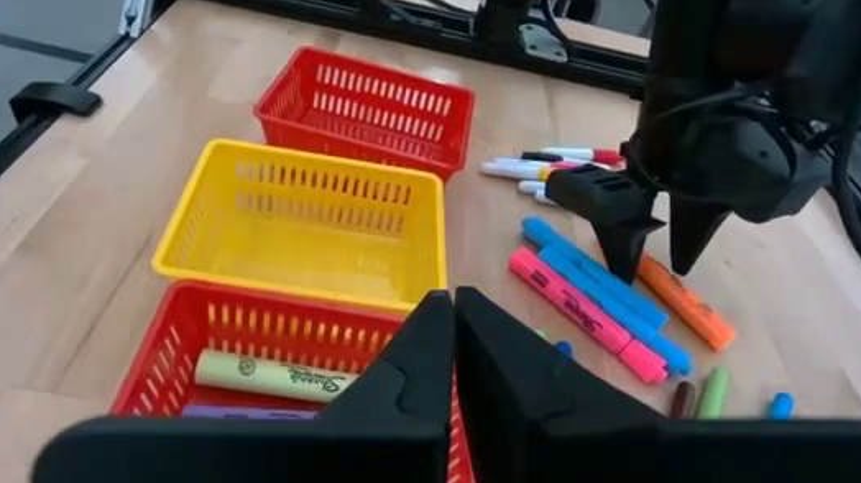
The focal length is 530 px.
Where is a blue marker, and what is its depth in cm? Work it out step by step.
Pixel: (541, 234)
Edge pixels: (522, 220), (662, 324)
Size in the image = sqrt((662 - 522)^2 + (324 - 220)^2) = 174 px
Physical size: about 11.8 cm
Depth = focal length * physical size / size in the image = 530 * 11.8 / 174 = 35.9 cm
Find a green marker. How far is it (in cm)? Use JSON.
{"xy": [715, 388], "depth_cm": 33.4}
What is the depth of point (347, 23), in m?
0.597
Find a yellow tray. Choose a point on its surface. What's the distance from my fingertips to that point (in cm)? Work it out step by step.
Where the fingertips would meet: pixel (448, 308), depth: about 10.9 cm
Yellow tray: pixel (306, 224), depth: about 37.4 cm
Ahead = object depth - fingertip depth = 37.4 - 10.9 = 26.5 cm
Right of the fingertips: about -7.4 cm
Down from the fingertips: about -1.4 cm
Total distance = sqrt(ahead^2 + right^2 + down^2) = sqrt(26.5^2 + (-7.4)^2 + (-1.4)^2) = 27.5 cm
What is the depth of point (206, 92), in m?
0.469
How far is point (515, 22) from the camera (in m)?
0.584
